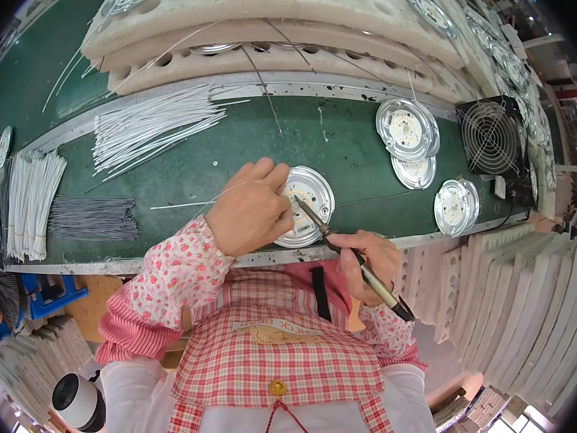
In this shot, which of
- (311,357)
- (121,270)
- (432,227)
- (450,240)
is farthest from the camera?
(450,240)

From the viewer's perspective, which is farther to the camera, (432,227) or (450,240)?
(450,240)

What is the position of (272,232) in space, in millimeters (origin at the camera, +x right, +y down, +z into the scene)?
(-18, 18, 251)

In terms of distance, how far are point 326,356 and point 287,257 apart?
0.464 ft

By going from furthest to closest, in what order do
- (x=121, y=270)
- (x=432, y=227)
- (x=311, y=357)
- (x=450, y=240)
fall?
(x=450, y=240) → (x=432, y=227) → (x=121, y=270) → (x=311, y=357)

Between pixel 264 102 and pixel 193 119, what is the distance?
0.099 meters

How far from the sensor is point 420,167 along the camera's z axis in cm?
32.6

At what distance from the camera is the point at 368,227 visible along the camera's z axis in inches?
12.52

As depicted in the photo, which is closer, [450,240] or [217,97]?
[217,97]

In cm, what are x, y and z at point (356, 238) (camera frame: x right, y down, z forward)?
(7.2, 2.3, 22.6)

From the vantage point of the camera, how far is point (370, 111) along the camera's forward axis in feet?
0.997

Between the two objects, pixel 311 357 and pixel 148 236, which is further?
pixel 148 236

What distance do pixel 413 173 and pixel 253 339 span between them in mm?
343

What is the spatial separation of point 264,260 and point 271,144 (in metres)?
0.156

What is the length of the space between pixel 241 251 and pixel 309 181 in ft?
0.431

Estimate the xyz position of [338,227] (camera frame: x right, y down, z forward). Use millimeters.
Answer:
(71, 16, 309)

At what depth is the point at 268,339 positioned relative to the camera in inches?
9.19

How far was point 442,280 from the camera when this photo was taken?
0.568 meters

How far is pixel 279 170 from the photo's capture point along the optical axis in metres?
0.251

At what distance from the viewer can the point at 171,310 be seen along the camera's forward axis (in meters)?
0.213

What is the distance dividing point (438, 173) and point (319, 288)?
32.3cm

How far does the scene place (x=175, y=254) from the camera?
191 millimetres

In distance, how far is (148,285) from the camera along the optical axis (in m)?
0.202
